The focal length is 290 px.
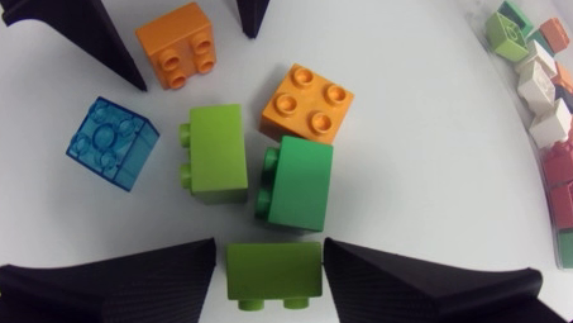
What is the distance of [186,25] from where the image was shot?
0.112m

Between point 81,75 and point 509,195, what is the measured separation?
27.6 centimetres

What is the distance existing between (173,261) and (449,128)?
159mm

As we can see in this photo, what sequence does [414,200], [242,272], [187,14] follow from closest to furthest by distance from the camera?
1. [242,272]
2. [187,14]
3. [414,200]

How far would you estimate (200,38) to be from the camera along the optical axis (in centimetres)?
11.5

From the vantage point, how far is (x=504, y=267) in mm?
133

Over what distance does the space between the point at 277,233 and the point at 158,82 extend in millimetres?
96

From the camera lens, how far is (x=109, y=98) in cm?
12.9

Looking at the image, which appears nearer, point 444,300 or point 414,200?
point 444,300

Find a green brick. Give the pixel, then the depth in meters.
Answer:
[275, 272], 0.088 meters

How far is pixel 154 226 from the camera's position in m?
0.116

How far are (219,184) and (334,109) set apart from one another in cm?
6.0

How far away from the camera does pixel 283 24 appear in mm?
156

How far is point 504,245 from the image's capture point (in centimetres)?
13.7

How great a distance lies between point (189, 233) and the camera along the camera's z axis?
0.384 feet

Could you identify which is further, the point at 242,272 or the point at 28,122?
the point at 28,122

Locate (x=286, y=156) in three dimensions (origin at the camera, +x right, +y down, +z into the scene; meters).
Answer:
(0.000, -0.002, 0.100)

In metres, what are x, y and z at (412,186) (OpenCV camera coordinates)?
(0.065, 0.013, 0.138)
